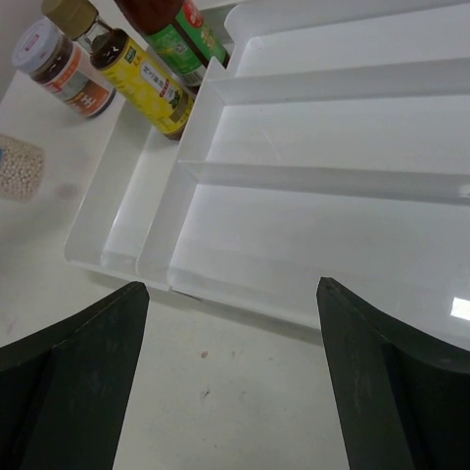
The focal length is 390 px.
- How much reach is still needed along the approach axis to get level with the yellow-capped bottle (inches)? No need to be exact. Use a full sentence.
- The approach depth from the fingertips to the yellow-capped bottle is about 8 in.
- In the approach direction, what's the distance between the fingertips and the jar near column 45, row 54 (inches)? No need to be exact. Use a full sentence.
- Counting only the direction the gripper points, the jar near column 45, row 54 is ahead of the jaw tips by 12 in.
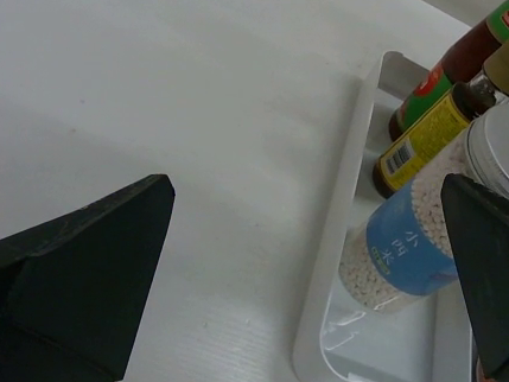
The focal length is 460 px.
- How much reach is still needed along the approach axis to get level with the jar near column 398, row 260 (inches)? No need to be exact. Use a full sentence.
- The approach depth from the fingertips to the jar near column 398, row 260 is about 1 in.
